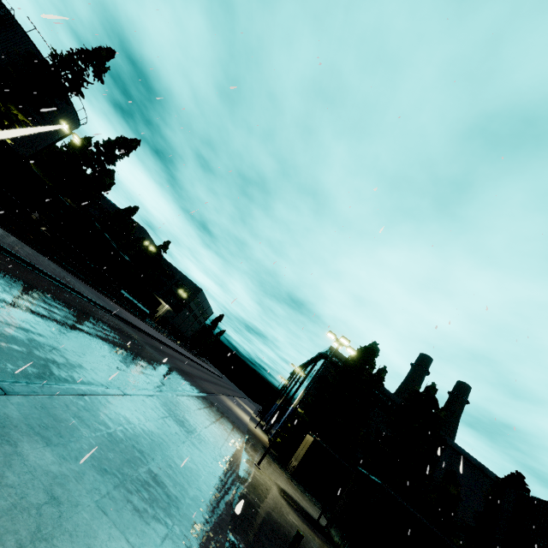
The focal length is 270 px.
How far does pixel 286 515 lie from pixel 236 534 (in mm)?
6745

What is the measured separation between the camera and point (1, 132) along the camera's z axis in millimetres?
725

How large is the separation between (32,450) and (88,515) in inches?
52.9

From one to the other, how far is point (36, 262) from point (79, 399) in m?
16.1

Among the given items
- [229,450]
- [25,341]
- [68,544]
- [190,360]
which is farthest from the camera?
[190,360]

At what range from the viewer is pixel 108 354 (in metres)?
13.5

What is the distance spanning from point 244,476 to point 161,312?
62.1 meters

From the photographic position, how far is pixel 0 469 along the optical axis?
3646mm

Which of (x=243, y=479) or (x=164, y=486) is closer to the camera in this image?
(x=164, y=486)

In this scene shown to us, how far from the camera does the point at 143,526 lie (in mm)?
4781

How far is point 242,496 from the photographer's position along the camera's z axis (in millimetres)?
10664

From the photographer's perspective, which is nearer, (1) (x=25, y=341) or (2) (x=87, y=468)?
(2) (x=87, y=468)

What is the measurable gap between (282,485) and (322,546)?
580 cm

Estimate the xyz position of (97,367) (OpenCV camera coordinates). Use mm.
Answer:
(-6932, 3676, 10742)

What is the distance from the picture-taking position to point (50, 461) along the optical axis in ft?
14.5

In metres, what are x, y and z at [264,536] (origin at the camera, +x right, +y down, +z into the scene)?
(-0.32, 8.49, 8.87)

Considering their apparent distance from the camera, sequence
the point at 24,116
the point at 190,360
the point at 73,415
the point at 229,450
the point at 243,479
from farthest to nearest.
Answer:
the point at 190,360 → the point at 24,116 → the point at 229,450 → the point at 243,479 → the point at 73,415

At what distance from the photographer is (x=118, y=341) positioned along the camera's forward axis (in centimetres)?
1820

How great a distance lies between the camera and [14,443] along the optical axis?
4.20 metres

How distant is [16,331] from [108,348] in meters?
7.00

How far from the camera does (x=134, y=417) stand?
8570mm

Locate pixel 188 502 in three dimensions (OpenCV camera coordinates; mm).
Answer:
(-2071, 5547, 6660)
